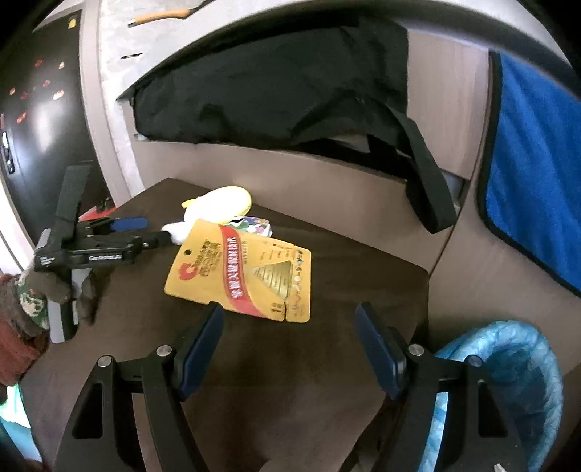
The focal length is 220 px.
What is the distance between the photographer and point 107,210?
1.41 metres

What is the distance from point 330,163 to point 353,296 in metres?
0.15

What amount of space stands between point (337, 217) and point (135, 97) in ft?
1.97

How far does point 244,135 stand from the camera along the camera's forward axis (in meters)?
0.27

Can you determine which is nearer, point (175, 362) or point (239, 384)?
point (175, 362)

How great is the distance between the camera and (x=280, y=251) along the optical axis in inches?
9.66

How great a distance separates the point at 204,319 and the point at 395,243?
0.22m

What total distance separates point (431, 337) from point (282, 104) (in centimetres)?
37.4

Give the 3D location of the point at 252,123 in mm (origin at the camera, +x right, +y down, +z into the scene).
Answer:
(-46, -154, 250)

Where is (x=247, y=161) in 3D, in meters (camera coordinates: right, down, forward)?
(-0.063, -0.128, 0.316)

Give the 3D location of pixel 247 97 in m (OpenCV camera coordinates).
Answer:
(-0.052, -0.183, 0.228)

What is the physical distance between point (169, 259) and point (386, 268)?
27.1 centimetres

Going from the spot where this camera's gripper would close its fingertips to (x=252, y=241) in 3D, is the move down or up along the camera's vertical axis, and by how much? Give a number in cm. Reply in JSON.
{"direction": "up", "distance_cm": 4.1}

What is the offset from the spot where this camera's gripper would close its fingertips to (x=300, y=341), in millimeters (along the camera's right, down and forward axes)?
(9, 46, 50)

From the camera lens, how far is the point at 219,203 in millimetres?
332

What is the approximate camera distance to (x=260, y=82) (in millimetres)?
208

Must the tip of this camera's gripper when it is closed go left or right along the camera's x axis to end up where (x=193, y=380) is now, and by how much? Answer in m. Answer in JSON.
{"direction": "left", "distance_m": 0.036}

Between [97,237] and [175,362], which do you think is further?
[97,237]

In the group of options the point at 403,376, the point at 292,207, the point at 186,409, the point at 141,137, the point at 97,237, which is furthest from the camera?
the point at 141,137

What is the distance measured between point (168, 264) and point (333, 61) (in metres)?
0.30

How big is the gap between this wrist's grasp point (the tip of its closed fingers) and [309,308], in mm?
81

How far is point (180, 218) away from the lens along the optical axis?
0.34 metres

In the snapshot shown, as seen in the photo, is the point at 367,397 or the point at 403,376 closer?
the point at 403,376

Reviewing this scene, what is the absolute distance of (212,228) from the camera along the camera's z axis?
24.7 centimetres

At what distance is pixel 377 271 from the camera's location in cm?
23.4

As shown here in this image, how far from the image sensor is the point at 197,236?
0.765ft

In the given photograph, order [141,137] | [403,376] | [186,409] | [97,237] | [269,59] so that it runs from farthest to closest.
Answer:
[141,137] → [269,59] → [97,237] → [186,409] → [403,376]
